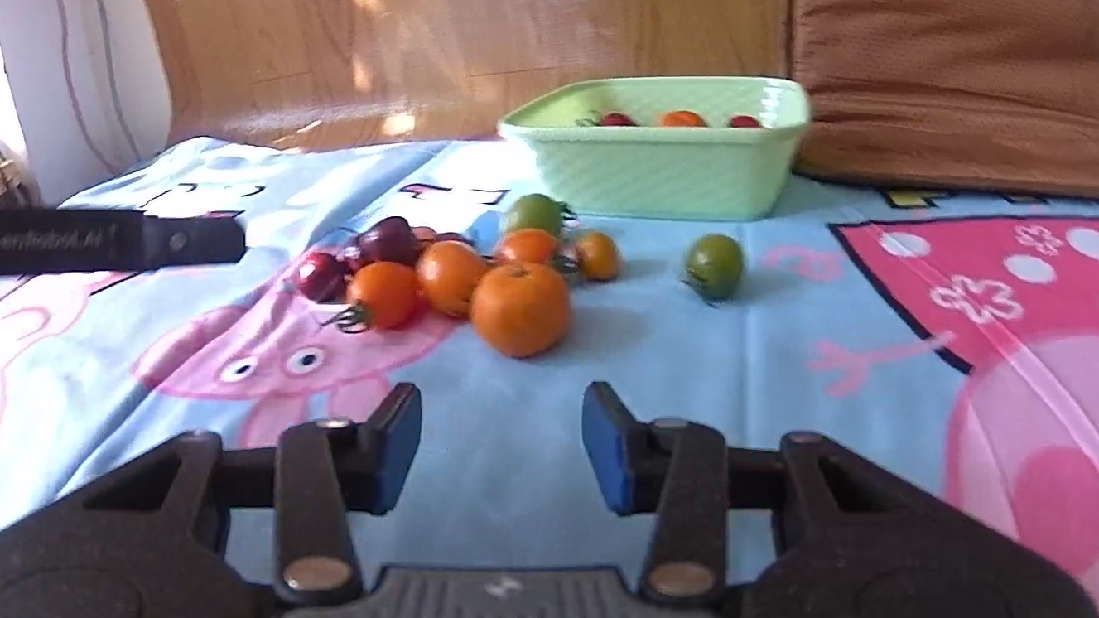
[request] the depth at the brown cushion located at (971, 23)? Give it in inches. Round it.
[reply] around 14 in
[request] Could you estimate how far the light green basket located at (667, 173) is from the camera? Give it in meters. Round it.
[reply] around 0.31 m
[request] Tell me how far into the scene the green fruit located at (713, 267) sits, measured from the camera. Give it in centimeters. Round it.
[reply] around 24 cm
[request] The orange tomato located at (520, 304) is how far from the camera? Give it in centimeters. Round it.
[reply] around 22 cm
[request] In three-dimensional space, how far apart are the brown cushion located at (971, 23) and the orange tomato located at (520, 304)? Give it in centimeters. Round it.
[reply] around 44 cm
